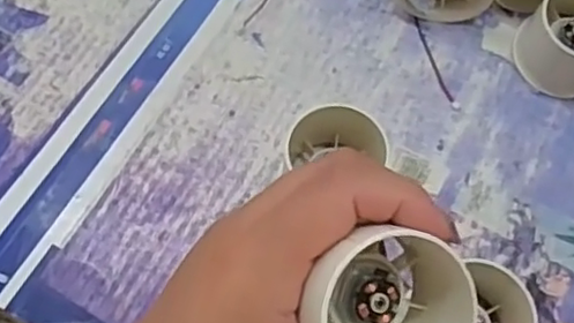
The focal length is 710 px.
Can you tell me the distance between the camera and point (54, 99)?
0.41 metres

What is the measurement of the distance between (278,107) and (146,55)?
0.280 ft

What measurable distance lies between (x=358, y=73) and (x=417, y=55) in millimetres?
38

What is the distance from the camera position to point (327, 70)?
0.42 metres

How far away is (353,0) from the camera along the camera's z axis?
0.44m

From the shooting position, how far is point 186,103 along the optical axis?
409 millimetres

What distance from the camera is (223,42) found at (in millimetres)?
426

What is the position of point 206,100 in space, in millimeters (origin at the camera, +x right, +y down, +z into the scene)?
(-46, -35, 411)

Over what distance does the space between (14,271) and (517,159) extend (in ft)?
0.89

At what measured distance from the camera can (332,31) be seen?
16.89 inches

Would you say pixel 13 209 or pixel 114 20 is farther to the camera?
pixel 114 20

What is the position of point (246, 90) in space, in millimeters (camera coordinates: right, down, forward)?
(-23, -42, 414)

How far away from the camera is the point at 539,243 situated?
1.240 ft

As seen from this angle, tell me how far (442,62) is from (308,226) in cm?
23.3

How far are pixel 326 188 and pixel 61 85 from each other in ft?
0.80

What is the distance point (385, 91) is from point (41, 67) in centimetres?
20.0

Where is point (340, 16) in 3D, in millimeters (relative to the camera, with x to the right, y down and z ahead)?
(33, -90, 433)

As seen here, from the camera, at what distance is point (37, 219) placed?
1.249 feet

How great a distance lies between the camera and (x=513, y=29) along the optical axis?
1.399 feet
